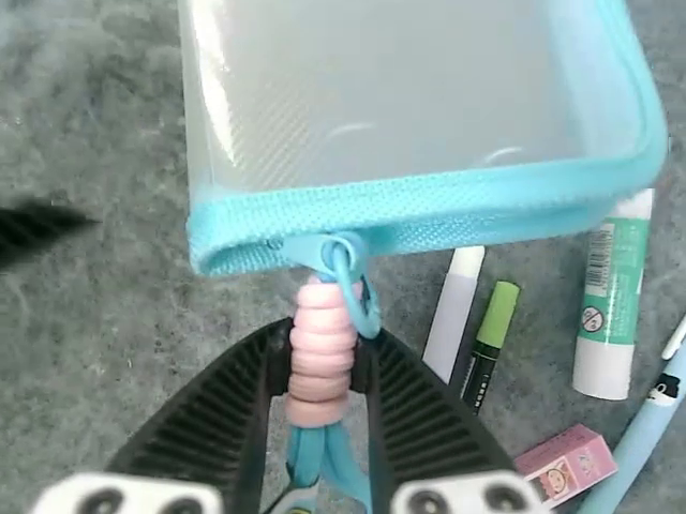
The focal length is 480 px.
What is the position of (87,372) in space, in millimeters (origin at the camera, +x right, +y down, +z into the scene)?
(-99, 43, 180)

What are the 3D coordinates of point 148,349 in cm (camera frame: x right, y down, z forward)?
(-7.7, 3.5, 18.2)

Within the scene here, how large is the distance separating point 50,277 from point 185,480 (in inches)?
5.22

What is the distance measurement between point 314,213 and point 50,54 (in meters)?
0.136

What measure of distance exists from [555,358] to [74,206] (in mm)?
196

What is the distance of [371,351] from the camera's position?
0.115m

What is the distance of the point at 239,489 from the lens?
8.0 cm

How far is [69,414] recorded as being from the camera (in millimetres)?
180

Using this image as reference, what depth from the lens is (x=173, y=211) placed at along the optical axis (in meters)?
0.180

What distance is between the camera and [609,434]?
8.00 inches

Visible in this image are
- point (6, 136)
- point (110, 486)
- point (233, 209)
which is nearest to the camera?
point (110, 486)

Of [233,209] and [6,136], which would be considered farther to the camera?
[6,136]

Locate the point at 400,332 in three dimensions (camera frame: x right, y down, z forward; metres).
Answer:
(0.019, 0.030, 0.192)

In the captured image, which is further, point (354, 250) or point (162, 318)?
point (162, 318)

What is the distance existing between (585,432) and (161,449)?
0.174 m

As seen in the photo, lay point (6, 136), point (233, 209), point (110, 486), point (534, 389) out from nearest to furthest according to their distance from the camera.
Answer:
1. point (110, 486)
2. point (233, 209)
3. point (6, 136)
4. point (534, 389)

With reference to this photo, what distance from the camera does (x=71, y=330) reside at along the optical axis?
7.03 inches

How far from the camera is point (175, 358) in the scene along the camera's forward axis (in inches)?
7.22

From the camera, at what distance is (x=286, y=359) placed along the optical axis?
116 millimetres

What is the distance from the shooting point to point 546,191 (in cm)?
11.8

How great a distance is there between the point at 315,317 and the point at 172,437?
41 millimetres

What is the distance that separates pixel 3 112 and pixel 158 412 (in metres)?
0.145

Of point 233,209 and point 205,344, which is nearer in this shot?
point 233,209
